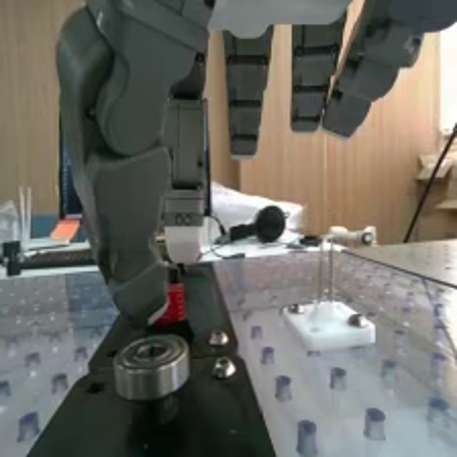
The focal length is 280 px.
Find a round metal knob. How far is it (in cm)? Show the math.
Position in the image: (154, 368)
Edges: (114, 372), (189, 363)
Size in the image = √((189 − 114)² + (372 − 363)²) = 76 px
Real size ≈ 2.3 cm
Distance from the camera = focal length × real size ÷ size in the image = 280 × 2.3 ÷ 76 = 8.5 cm
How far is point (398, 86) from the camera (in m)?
2.833
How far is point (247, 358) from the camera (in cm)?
13.9
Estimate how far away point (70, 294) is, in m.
0.263
